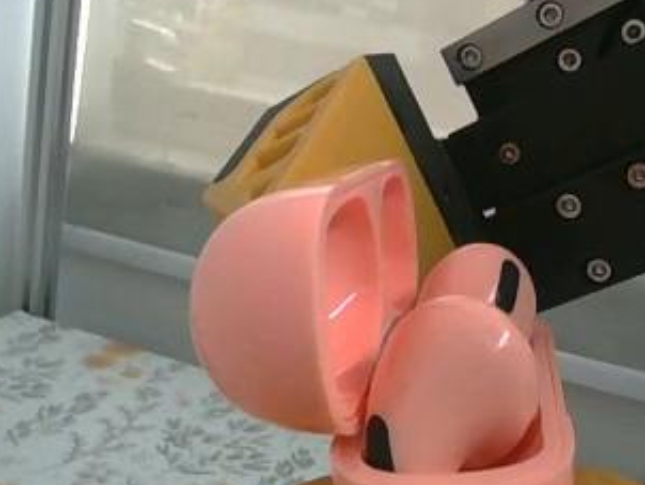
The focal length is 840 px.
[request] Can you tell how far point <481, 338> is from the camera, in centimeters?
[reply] Roughly 6.9 cm from the viewpoint.
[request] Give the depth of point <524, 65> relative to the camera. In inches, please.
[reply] 6.9 in, roughly.
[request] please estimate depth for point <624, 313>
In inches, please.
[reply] About 30.2 in.
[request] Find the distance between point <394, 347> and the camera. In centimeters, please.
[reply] The camera is 7.3 cm from point <394, 347>.
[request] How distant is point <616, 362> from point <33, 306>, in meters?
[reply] It comes to 0.601 m.
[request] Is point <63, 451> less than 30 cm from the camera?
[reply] no
